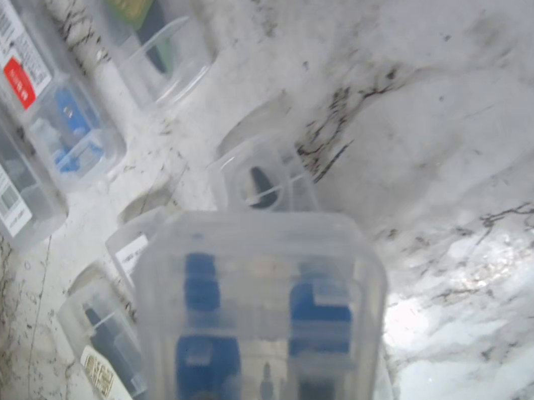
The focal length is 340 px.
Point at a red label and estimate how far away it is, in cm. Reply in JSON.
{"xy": [15, 73], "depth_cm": 17.9}
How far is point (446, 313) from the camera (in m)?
0.147
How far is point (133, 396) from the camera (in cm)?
20.0
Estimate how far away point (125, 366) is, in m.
0.201
